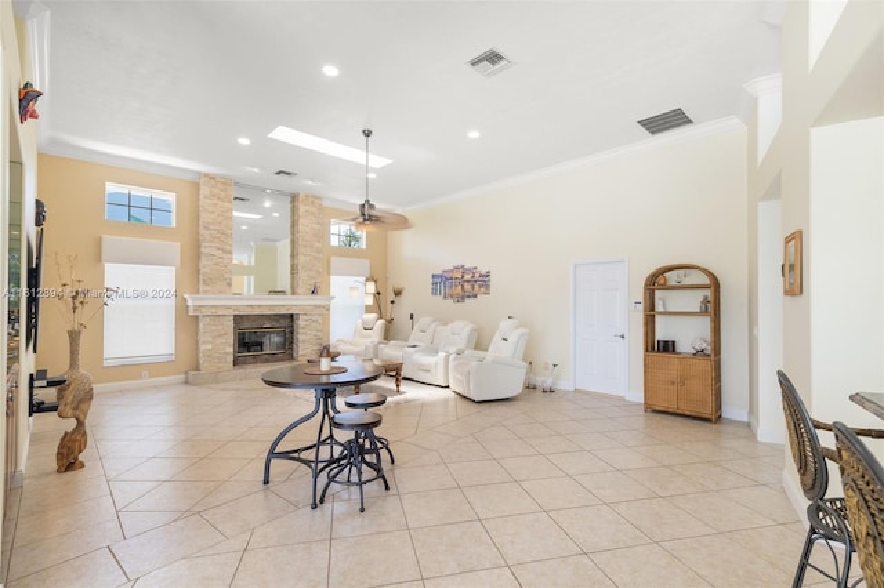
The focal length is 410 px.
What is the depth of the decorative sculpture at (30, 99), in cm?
261.9
